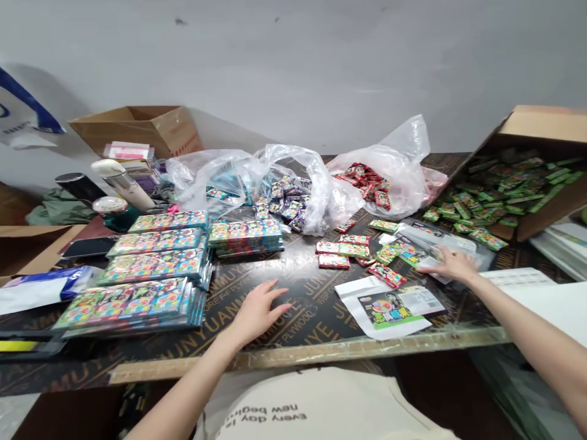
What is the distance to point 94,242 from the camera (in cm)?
57.8

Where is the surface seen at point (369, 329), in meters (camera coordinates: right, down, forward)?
(0.161, 0.307, 0.413)

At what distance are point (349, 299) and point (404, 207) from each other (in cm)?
43.4

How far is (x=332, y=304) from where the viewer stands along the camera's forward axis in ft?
1.490

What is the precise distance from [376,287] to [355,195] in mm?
344

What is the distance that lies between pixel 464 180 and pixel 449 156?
2.096 feet

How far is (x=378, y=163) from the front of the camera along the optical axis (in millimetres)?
726

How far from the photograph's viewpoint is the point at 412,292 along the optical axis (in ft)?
1.595

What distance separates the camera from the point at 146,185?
2.223 ft

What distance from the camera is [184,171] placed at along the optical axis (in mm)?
680

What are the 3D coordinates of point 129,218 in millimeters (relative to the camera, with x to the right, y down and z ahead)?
(-503, -5, 575)

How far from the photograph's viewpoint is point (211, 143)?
48.39 inches

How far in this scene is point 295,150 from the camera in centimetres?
63.1

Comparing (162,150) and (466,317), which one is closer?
(466,317)

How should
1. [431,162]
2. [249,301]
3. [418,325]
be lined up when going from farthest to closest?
[431,162] → [418,325] → [249,301]

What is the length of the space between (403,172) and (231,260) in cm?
65.7

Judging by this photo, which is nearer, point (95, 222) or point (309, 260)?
point (309, 260)

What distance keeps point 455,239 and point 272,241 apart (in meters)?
0.581

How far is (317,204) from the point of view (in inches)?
23.29

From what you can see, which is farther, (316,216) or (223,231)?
(316,216)

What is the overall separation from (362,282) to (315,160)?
481 millimetres

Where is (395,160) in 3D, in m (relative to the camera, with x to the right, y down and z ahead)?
(0.337, -0.264, 0.646)

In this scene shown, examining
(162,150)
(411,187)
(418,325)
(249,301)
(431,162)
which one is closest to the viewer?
(249,301)
